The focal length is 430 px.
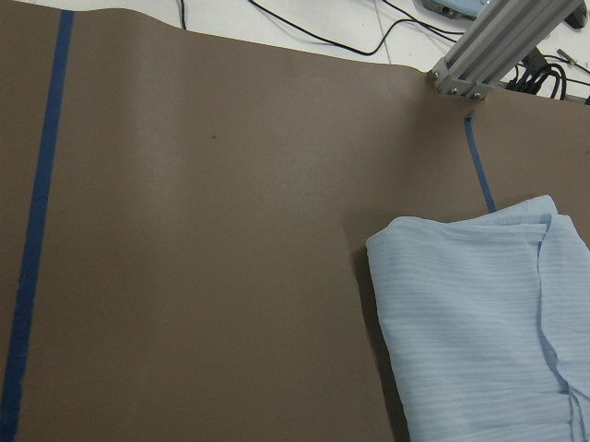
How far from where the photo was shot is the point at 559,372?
363 mm

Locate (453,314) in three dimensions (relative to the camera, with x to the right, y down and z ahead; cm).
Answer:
(12.8, 7.4, 34.7)

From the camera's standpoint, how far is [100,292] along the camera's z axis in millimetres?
278

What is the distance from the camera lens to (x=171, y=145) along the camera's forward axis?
33.9cm

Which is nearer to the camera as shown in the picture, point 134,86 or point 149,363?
point 149,363

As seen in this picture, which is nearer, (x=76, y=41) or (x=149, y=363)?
(x=149, y=363)

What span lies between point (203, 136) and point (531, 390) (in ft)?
1.110

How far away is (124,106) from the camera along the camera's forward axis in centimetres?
34.0

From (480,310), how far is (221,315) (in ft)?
0.716

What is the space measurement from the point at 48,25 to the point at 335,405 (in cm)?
37.2

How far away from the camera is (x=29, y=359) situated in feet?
0.822

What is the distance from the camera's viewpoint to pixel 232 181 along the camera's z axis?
34.4 centimetres

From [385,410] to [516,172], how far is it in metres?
0.299

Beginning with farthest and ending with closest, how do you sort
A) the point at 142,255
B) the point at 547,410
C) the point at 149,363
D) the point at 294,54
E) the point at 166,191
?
1. the point at 294,54
2. the point at 547,410
3. the point at 166,191
4. the point at 142,255
5. the point at 149,363

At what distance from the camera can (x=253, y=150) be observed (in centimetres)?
36.3

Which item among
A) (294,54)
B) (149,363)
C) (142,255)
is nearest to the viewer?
(149,363)

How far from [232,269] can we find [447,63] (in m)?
0.326

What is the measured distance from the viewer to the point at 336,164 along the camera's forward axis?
386 mm

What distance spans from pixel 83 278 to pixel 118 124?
0.408ft

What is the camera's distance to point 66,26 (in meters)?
0.354

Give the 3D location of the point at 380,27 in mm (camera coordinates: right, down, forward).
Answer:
(132, -305, 665)

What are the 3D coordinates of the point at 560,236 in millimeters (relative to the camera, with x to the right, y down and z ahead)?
(265, 13, 426)

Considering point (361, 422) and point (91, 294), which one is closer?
point (91, 294)
